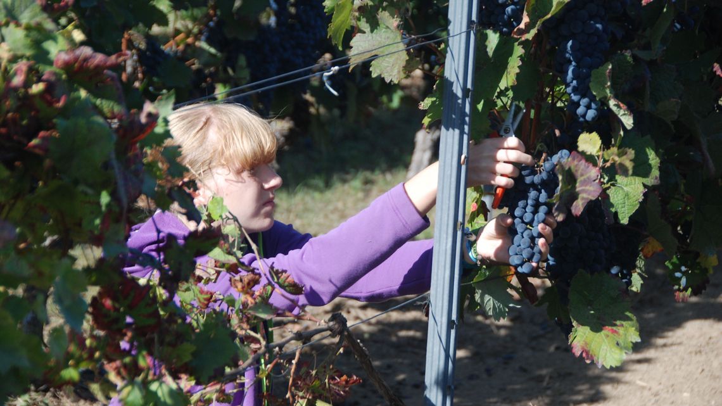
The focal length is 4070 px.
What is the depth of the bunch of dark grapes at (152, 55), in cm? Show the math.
Edges: (134, 35), (165, 61)
Physical size: about 5.9 cm
Size in pixels = sqrt((165 - 134)^2 + (61 - 35)^2) = 40 px
Depth = focal length * physical size / size in pixels = 4070 * 5.9 / 40 = 600.3 cm
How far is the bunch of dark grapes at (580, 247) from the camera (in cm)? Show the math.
Edges: (593, 200), (593, 273)
Physical size: about 9.0 cm
Size in pixels = 273 - 200 = 73 px
Depth = focal length * physical size / size in pixels = 4070 * 9.0 / 73 = 501.8 cm
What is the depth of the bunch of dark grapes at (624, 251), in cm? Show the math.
Edges: (627, 224), (627, 287)
Physical size: about 8.0 cm
Size in pixels = 287 - 224 = 63 px
Depth = focal length * physical size / size in pixels = 4070 * 8.0 / 63 = 516.8 cm
